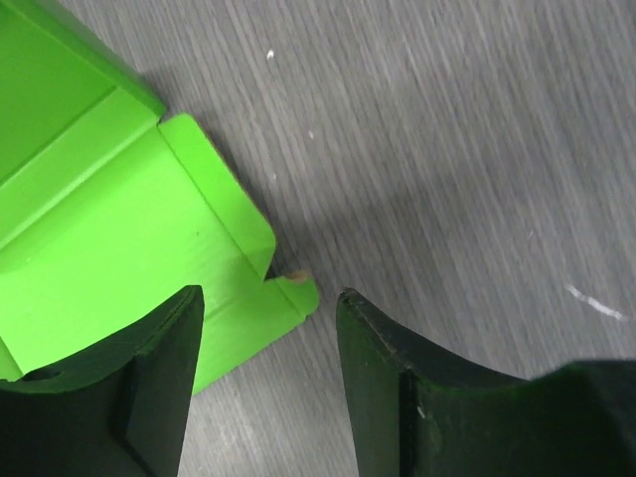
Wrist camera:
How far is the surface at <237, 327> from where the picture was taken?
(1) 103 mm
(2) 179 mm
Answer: 2
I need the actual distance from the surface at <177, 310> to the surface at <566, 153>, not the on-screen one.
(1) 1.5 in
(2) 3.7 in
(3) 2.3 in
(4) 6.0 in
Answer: 4
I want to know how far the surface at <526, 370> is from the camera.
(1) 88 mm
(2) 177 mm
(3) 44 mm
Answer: 2
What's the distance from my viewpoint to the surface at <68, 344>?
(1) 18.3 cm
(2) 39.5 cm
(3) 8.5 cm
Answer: 1
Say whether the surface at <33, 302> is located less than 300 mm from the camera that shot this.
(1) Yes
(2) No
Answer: 1
